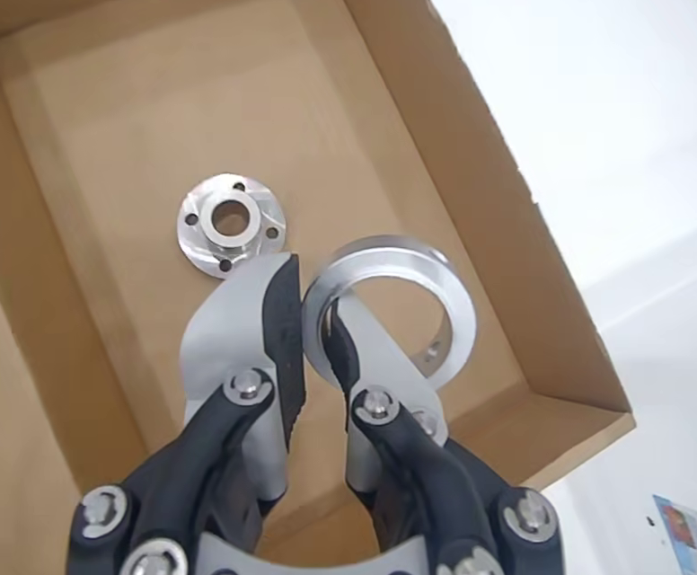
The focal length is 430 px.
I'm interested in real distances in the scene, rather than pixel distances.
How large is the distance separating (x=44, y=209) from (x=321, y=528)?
0.21 meters

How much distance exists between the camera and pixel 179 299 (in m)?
0.22

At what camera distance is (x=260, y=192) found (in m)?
0.23

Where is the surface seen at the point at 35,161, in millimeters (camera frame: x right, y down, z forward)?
(-166, -68, 209)

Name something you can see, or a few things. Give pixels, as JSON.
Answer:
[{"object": "metal ring", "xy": [452, 321]}]

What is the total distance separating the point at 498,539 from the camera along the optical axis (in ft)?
0.24

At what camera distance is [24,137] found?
0.684ft

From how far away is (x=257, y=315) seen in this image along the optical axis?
0.10 meters

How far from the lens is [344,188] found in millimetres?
247

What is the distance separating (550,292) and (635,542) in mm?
183

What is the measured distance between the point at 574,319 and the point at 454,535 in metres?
0.16

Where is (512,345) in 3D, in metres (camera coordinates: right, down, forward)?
(0.092, 0.033, 0.253)

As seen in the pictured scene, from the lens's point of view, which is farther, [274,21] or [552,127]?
[552,127]

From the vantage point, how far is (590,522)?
0.853 feet

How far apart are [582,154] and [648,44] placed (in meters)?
0.11

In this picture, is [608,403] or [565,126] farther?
[565,126]

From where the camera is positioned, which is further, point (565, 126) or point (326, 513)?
point (565, 126)

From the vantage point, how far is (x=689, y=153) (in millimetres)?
316
